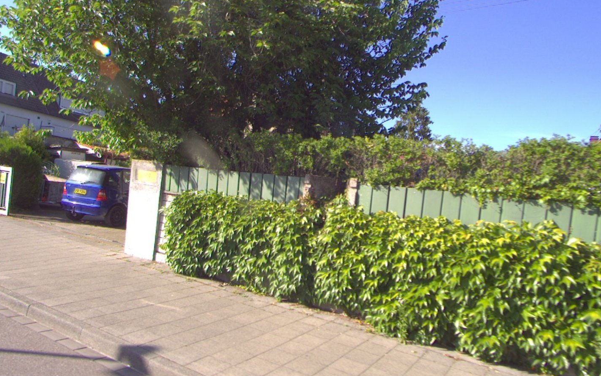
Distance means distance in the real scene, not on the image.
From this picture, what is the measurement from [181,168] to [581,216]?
5.66m

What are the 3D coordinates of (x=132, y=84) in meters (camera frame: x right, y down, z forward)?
(-2.89, -1.69, 7.27)

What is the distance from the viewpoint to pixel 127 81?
7.85m

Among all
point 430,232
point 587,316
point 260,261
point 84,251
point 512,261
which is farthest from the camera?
point 84,251

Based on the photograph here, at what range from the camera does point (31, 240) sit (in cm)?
827

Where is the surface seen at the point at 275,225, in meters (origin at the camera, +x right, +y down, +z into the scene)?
(-0.35, 0.51, 5.76)

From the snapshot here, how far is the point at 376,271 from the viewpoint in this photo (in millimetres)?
4849

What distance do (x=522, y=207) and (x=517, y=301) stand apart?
37.7 inches

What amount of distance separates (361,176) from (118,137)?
5.96 metres

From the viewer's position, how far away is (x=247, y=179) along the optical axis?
635 centimetres

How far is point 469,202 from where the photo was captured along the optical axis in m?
4.72

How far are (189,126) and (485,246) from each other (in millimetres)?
5510

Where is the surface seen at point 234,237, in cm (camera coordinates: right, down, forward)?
(-97, 70, 613)

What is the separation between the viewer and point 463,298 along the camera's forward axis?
14.1 ft

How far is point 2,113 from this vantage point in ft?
123

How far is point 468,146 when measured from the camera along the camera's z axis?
4772 millimetres

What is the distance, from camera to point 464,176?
4978 millimetres

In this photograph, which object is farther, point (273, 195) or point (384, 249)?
point (273, 195)

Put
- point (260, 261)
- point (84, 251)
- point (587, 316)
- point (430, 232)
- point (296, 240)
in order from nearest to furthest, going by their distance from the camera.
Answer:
point (587, 316)
point (430, 232)
point (296, 240)
point (260, 261)
point (84, 251)

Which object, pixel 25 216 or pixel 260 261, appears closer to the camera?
pixel 260 261

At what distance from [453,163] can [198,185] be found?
4019 millimetres

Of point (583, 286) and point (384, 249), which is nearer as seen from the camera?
point (583, 286)

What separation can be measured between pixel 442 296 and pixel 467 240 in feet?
2.11
